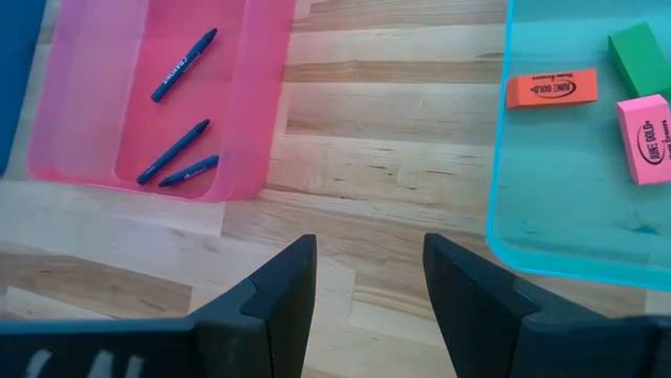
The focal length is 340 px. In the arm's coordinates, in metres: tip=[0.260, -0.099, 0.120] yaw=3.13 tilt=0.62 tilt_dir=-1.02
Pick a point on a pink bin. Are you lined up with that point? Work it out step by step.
Pink bin: at (103, 130)
Spot straight below the gripper: (426, 245)
Offset right in the picture ≈ -0.290 m
Offset up in the picture ≈ 0.106 m
Picture right, in the arm's axes = (cos(yaw), sin(yaw)) = (cos(3.13), sin(3.13)) = (-1.000, 0.012)
Picture up, in the arm's axes = (-sin(yaw), cos(yaw)) = (-0.012, -1.000)
Move = offset right * picture right + offset up * picture up = -0.290 * (-1.000, 0.012) + 0.106 * (-0.012, -1.000) = (0.289, -0.109) m
Goal = tip + move = (0.260, -0.099) + (0.289, -0.109) = (0.549, -0.208) m
Length of the move = sqrt(0.289^2 + (-0.109)^2) = 0.309 m
Lined up (within 0.02 m)? 0.309 >= 0.02, so no
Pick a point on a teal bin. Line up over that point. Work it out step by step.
Teal bin: at (579, 224)
Spot straight below the gripper: (426, 245)
Offset right in the picture ≈ 0.092 m
Offset up in the picture ≈ 0.013 m
Picture right, in the arm's axes = (cos(yaw), sin(yaw)) = (cos(3.13), sin(3.13)) = (-1.000, 0.012)
Picture up, in the arm's axes = (-sin(yaw), cos(yaw)) = (-0.012, -1.000)
Move = offset right * picture right + offset up * picture up = 0.092 * (-1.000, 0.012) + 0.013 * (-0.012, -1.000) = (-0.092, -0.012) m
Goal = tip + move = (0.260, -0.099) + (-0.092, -0.012) = (0.168, -0.111) m
Length of the move = sqrt((-0.092)^2 + (-0.012)^2) = 0.093 m
Lined up already (within 0.02 m)? 0.093 >= 0.02, so no
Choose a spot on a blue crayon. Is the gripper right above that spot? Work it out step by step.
Blue crayon: at (185, 63)
Spot straight below the gripper: (426, 245)
Offset right in the picture ≈ -0.208 m
Offset up in the picture ≈ 0.163 m
Picture right, in the arm's axes = (cos(yaw), sin(yaw)) = (cos(3.13), sin(3.13)) = (-1.000, 0.012)
Picture up, in the arm's axes = (-sin(yaw), cos(yaw)) = (-0.012, -1.000)
Move = offset right * picture right + offset up * picture up = -0.208 * (-1.000, 0.012) + 0.163 * (-0.012, -1.000) = (0.206, -0.165) m
Goal = tip + move = (0.260, -0.099) + (0.206, -0.165) = (0.466, -0.264) m
Length of the move = sqrt(0.206^2 + (-0.165)^2) = 0.264 m
Lined up (within 0.02 m)? 0.264 >= 0.02, so no
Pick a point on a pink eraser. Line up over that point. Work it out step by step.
Pink eraser: at (644, 116)
Spot straight below the gripper: (426, 245)
Offset right in the picture ≈ 0.125 m
Offset up in the picture ≈ 0.073 m
Picture right, in the arm's axes = (cos(yaw), sin(yaw)) = (cos(3.13), sin(3.13)) = (-1.000, 0.012)
Picture up, in the arm's axes = (-sin(yaw), cos(yaw)) = (-0.012, -1.000)
Move = offset right * picture right + offset up * picture up = 0.125 * (-1.000, 0.012) + 0.073 * (-0.012, -1.000) = (-0.126, -0.071) m
Goal = tip + move = (0.260, -0.099) + (-0.126, -0.071) = (0.134, -0.170) m
Length of the move = sqrt((-0.126)^2 + (-0.071)^2) = 0.145 m
Lined up already (within 0.02 m)? 0.145 >= 0.02, so no
